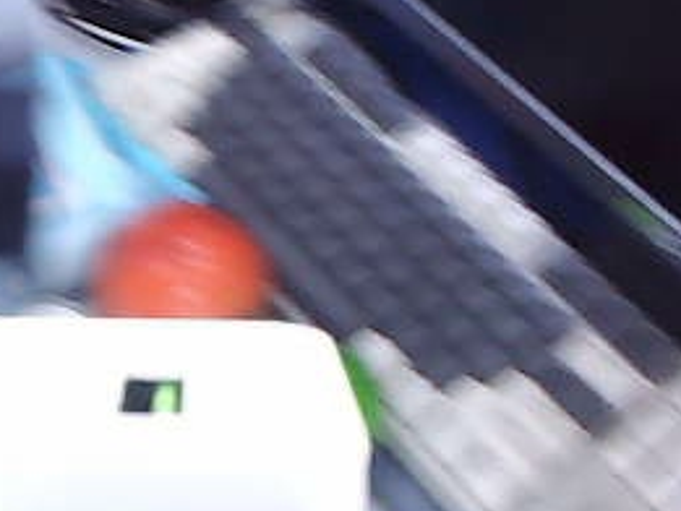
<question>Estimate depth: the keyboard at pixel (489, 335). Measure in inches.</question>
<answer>~21.5 in</answer>
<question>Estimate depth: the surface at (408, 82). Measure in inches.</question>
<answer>~25.0 in</answer>
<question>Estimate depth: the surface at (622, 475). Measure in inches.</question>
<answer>~20.8 in</answer>
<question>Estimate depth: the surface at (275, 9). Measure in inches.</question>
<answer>~25.0 in</answer>
